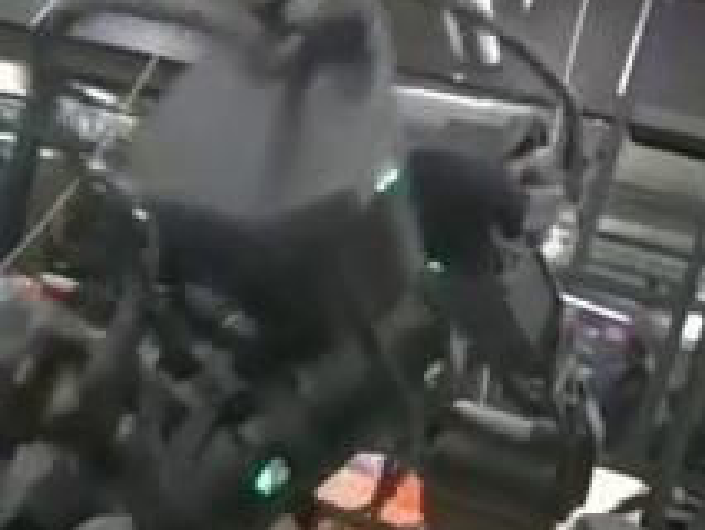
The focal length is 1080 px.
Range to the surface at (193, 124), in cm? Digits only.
27.0
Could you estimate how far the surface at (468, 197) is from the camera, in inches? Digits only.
13.1
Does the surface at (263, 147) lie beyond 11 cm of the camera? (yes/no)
Yes.
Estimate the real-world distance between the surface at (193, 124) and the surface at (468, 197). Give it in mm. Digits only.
99
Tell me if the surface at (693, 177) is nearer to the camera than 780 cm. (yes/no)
Yes.
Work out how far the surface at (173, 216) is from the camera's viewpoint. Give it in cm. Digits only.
26.0
